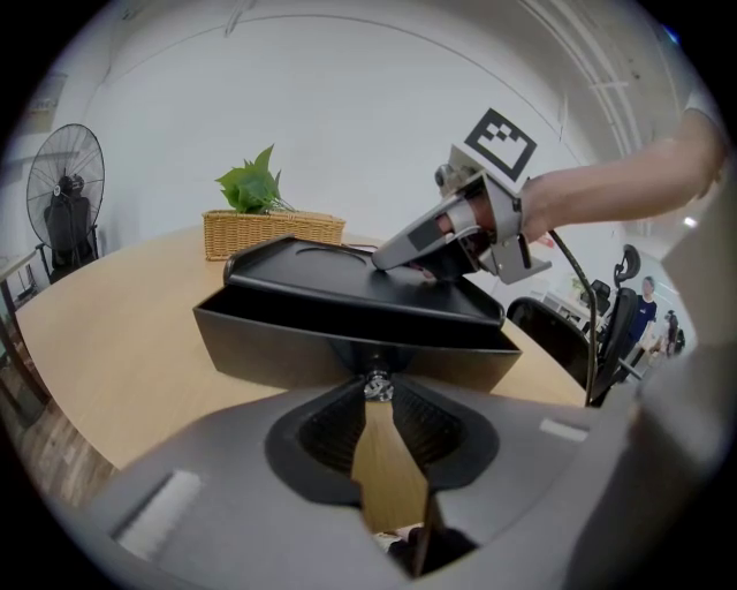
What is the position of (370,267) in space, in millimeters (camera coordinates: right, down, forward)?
(0, -28, 188)

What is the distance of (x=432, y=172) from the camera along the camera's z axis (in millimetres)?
819

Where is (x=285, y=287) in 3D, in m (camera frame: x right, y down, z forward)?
(-0.059, -0.004, 0.112)

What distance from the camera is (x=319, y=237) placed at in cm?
37.6

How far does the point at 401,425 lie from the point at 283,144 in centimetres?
110.0

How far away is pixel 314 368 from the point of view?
0.12m

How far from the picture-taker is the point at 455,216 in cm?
12.9

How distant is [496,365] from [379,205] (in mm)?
913

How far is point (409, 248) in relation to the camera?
0.495ft

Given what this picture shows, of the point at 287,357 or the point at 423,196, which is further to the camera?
the point at 423,196

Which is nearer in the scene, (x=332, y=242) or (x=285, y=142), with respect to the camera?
(x=332, y=242)

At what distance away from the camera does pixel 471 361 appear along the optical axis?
0.414ft

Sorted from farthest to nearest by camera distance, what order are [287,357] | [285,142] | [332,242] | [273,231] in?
1. [285,142]
2. [332,242]
3. [273,231]
4. [287,357]

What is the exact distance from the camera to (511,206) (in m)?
0.10

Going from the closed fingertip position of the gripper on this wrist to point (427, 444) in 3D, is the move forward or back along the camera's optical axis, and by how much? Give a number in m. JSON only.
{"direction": "back", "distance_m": 0.036}

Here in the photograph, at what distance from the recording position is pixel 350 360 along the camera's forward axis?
119 millimetres

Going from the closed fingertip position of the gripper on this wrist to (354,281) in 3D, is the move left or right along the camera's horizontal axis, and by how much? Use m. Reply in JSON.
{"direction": "left", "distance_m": 0.022}

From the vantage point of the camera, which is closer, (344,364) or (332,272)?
(344,364)

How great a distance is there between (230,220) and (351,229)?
2.290 ft

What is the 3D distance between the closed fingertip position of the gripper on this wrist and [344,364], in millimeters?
29

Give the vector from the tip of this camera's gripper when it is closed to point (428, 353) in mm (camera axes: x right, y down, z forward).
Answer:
(35, -9, 10)

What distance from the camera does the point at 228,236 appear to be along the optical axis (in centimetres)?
26.7

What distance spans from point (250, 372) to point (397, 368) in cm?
12.2

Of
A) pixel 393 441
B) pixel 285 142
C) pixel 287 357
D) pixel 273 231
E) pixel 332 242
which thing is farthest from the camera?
pixel 285 142

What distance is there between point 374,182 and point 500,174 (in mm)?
870

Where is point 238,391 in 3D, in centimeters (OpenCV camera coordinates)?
(-9.5, 7.1, 9.8)

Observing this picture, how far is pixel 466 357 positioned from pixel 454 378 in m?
0.02
